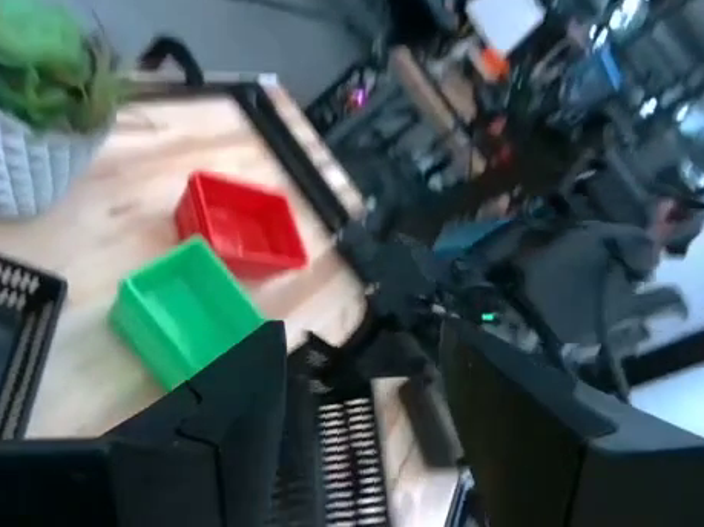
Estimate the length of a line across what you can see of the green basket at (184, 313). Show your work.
Physical span ≈ 12.1 cm
Opposite edges: (132, 347), (229, 275)
Span in pixels = √((229 − 132)² + (347 − 275)²) = 121 px
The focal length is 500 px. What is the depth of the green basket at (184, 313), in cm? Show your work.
Distance from the camera = focal length × physical span ÷ span in pixels = 500 × 12.1 ÷ 121 = 50.0 cm
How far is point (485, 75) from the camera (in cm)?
250.7
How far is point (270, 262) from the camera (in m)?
0.602
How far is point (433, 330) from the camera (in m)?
0.370
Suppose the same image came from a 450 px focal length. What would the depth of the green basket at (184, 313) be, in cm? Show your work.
Distance from the camera = focal length × physical span ÷ span in pixels = 450 × 12.1 ÷ 121 = 45.0 cm
